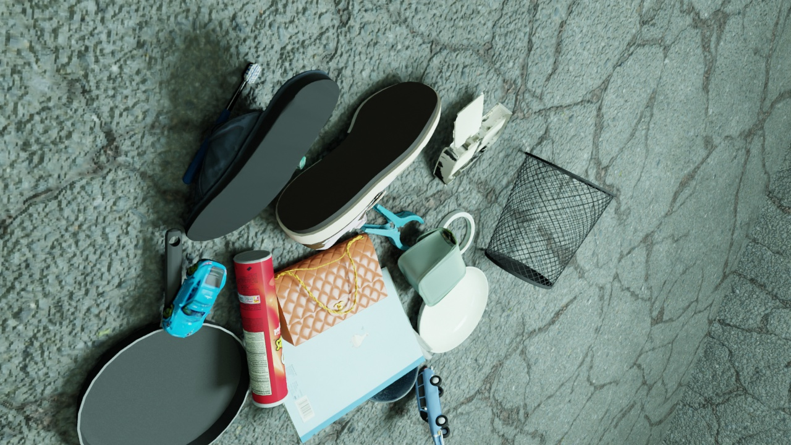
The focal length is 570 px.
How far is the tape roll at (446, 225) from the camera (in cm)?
104.2
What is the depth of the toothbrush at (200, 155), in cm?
68.3
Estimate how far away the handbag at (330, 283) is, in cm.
85.3
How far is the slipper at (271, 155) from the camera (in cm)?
67.3
